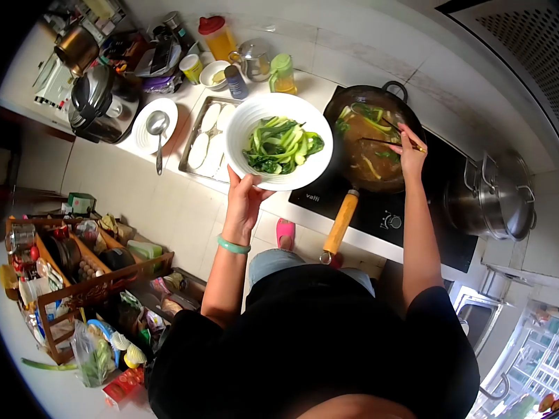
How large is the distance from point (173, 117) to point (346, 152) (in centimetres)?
59.0

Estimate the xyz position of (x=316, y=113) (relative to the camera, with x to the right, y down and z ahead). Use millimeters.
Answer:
(73, -202, 414)

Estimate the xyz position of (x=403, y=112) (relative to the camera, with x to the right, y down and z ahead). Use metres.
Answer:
(0.365, -0.298, 0.517)

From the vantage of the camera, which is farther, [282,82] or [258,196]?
[282,82]

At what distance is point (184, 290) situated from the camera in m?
1.268

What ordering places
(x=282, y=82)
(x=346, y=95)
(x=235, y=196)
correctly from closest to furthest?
1. (x=235, y=196)
2. (x=346, y=95)
3. (x=282, y=82)

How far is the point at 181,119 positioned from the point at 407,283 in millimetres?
840

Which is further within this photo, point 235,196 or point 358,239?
point 358,239

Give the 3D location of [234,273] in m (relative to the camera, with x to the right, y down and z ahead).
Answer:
(-0.085, 0.116, 0.376)

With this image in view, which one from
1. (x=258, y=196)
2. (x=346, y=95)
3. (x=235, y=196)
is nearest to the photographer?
(x=235, y=196)

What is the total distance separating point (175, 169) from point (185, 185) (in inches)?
34.02

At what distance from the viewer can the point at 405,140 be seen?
42.0cm

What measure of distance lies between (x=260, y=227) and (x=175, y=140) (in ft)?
2.974

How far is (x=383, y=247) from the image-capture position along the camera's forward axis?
0.607 meters

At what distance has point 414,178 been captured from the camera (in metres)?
0.398

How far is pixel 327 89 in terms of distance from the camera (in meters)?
0.660

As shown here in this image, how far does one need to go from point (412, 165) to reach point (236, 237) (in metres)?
0.396

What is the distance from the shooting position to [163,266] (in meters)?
1.341

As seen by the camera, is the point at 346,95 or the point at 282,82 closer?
the point at 346,95

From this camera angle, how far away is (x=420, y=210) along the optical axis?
0.382 meters

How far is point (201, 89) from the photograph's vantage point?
68.2cm

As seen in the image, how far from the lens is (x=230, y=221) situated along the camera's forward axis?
1.214ft

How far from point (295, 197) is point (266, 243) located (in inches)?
34.26
